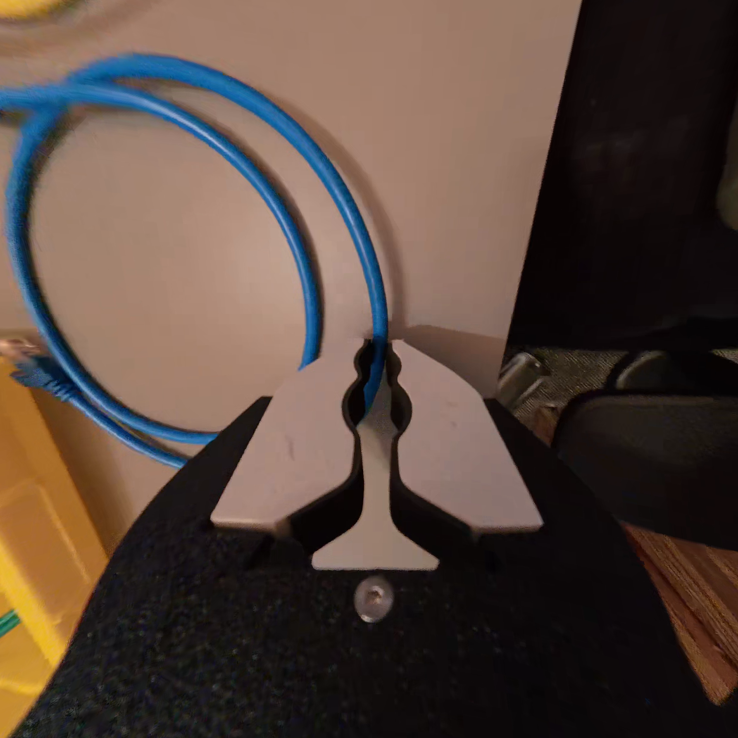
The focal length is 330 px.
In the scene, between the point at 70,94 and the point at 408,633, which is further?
the point at 70,94

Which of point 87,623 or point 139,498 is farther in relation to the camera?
point 139,498

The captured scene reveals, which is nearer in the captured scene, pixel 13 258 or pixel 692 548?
pixel 13 258

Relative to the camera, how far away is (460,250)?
0.132m

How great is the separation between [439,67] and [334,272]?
0.255 feet

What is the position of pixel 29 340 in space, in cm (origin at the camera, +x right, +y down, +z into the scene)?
(-17.3, -1.4, 17.5)

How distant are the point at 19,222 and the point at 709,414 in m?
0.326

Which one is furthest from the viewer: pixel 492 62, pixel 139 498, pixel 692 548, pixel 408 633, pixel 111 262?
pixel 692 548

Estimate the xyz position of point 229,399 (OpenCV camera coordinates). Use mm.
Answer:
(-71, 16, 172)

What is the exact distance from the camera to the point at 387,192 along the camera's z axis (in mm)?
128

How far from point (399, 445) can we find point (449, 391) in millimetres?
27

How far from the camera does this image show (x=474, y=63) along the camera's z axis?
0.111 meters

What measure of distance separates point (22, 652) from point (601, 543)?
0.333m

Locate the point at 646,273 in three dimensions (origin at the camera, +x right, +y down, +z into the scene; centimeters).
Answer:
(14.0, -4.8, 16.4)

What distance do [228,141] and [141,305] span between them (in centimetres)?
8.5

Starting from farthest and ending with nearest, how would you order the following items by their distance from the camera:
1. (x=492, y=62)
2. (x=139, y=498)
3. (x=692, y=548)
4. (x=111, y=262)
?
1. (x=692, y=548)
2. (x=139, y=498)
3. (x=111, y=262)
4. (x=492, y=62)

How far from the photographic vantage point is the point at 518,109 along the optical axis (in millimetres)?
113

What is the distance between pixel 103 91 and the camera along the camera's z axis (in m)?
0.119

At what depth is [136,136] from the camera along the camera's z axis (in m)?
0.134

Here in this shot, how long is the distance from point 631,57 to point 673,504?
0.669ft

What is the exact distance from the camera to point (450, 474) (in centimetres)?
7.2

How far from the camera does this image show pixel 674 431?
6.32 inches

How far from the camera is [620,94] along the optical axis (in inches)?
5.06
